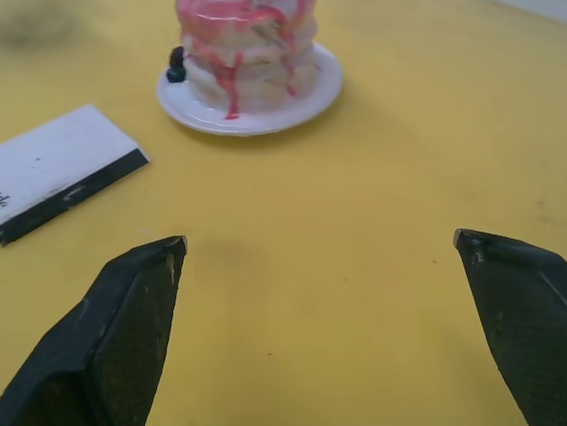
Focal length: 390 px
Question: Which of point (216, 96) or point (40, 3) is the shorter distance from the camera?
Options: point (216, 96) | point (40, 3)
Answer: point (216, 96)

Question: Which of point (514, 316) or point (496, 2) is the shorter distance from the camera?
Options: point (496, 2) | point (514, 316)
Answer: point (514, 316)

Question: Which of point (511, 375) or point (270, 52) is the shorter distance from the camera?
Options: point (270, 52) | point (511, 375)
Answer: point (511, 375)

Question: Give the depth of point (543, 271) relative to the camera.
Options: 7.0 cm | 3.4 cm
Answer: 7.0 cm

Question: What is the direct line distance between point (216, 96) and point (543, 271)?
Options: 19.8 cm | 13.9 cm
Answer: 19.8 cm

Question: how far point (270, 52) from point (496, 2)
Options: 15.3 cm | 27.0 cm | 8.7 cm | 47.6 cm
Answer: 27.0 cm

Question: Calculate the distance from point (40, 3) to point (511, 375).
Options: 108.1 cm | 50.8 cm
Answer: 50.8 cm

